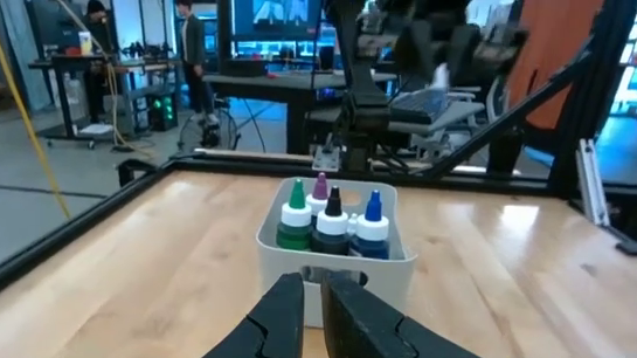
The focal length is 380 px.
Input: Along the approach direction, how far is the small bottle seen at [295, 227] past the fingertips? Use centimetres. A rough figure will do. Leave out the unit.
Output: 23
